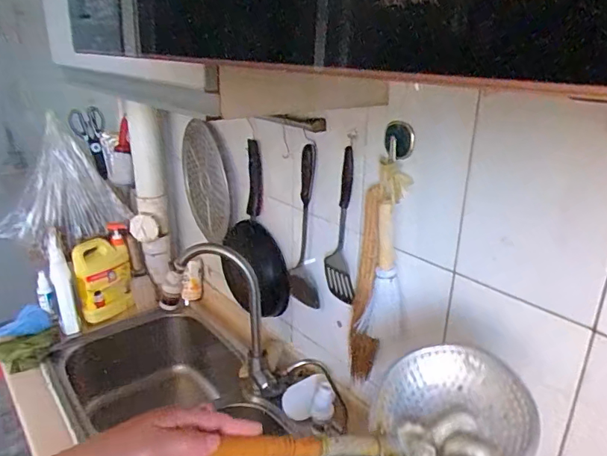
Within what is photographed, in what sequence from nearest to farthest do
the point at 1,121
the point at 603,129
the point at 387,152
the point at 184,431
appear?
the point at 184,431
the point at 603,129
the point at 387,152
the point at 1,121

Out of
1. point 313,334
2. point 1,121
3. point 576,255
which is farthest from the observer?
point 1,121

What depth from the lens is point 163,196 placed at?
1.30 meters

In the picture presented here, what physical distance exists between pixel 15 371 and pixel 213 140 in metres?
0.70

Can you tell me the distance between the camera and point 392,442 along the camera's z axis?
523 mm

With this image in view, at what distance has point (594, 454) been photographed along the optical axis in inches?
25.18

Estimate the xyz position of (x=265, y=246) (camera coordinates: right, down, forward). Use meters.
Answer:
(-0.089, 0.043, 1.108)

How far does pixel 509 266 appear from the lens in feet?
2.17

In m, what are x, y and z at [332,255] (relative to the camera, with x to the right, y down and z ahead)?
(0.056, 0.053, 0.919)

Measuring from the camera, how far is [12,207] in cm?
123.0

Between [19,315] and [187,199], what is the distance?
52.5 cm

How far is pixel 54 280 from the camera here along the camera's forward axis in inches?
48.12

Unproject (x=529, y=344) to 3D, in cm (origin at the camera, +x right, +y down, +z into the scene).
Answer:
(31.2, 16.1, 65.7)

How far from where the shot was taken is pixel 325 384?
950 mm

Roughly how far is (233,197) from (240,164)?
0.305 feet

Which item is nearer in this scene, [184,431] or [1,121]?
[184,431]

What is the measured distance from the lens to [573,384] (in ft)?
2.06

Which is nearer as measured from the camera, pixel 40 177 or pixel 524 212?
pixel 524 212

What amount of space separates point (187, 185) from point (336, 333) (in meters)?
0.59

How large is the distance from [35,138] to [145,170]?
0.28m

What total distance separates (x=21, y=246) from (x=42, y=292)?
132mm

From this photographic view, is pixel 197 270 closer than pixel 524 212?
No

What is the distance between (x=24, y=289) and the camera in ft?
4.09
